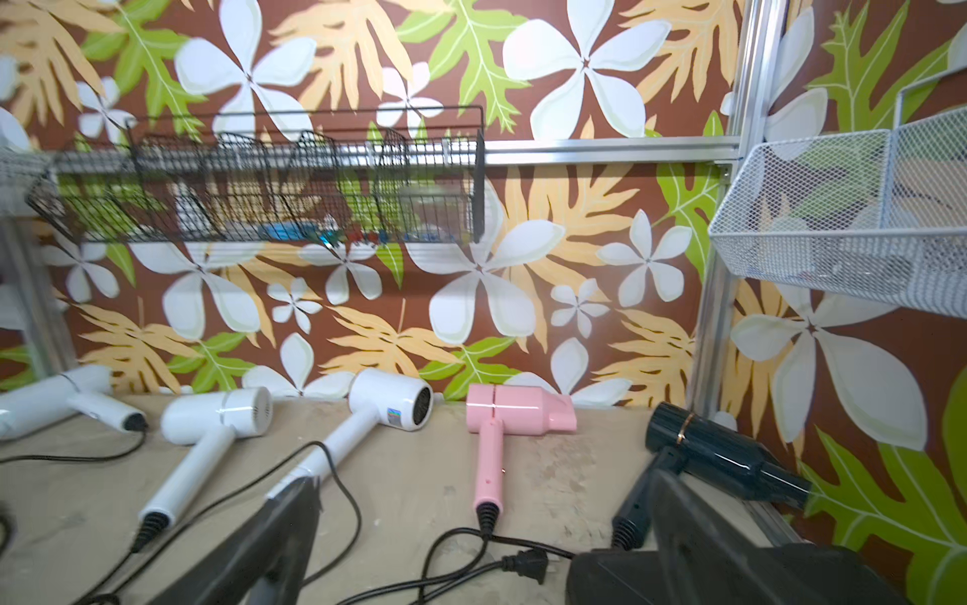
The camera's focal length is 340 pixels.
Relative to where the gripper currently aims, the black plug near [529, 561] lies 4.2 centimeters right and 24.7 centimeters down.
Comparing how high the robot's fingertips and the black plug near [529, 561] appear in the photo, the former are higher.
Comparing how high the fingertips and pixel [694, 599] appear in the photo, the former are higher.
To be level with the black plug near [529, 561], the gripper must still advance 11.5 centimeters.
